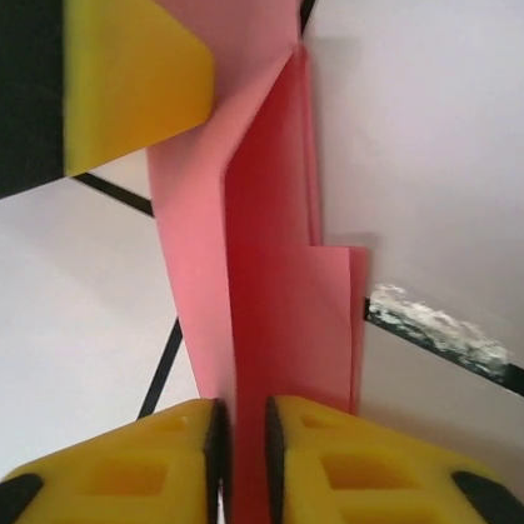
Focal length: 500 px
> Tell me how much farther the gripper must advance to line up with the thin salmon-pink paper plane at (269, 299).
1.6 centimetres.
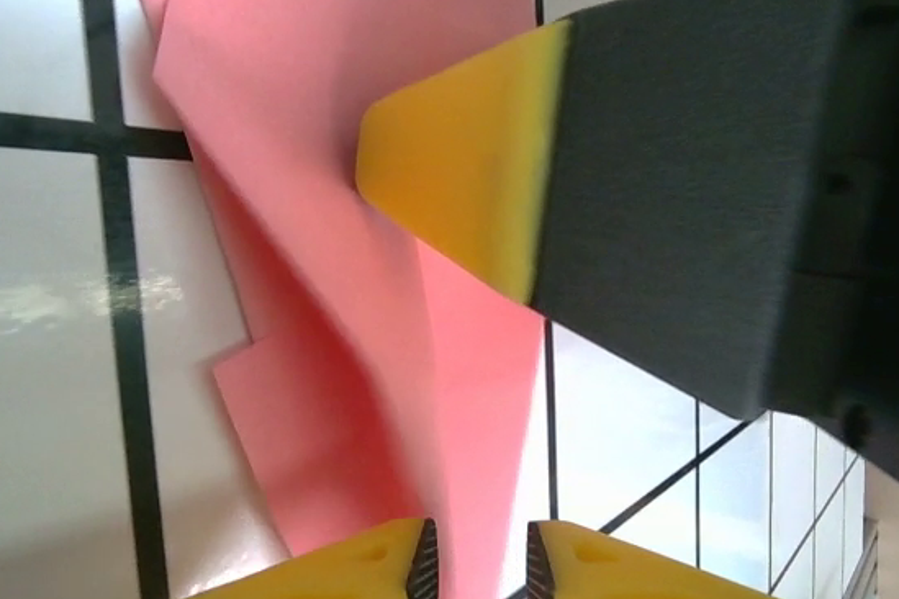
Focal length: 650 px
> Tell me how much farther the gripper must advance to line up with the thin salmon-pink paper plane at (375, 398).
3.0 centimetres.
